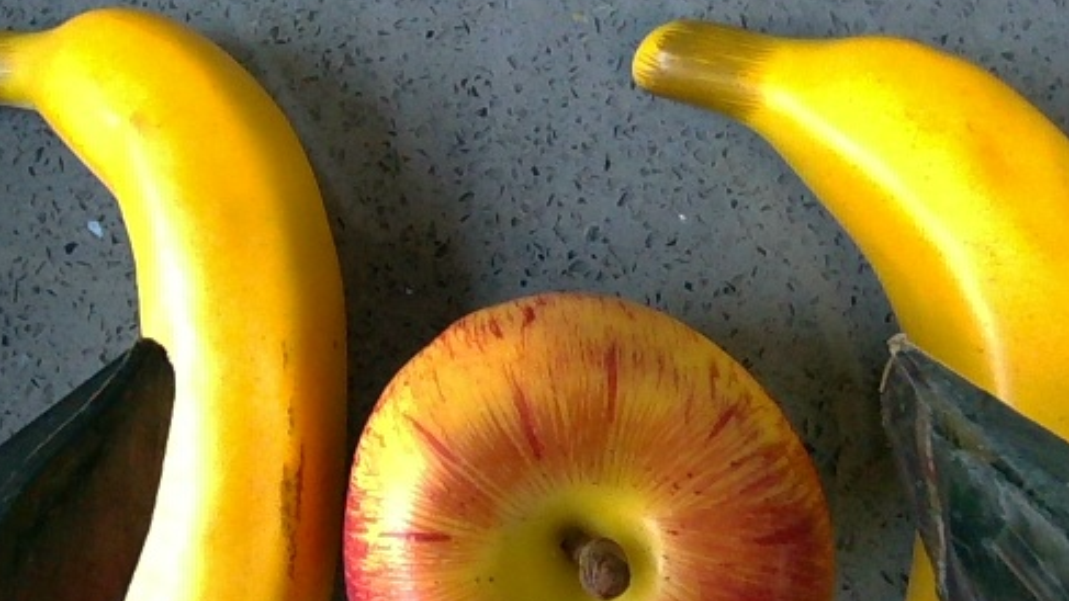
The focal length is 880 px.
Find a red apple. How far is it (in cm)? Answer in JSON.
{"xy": [589, 503], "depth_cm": 11.7}
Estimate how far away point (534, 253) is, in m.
0.194
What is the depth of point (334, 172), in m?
0.202
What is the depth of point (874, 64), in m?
0.169
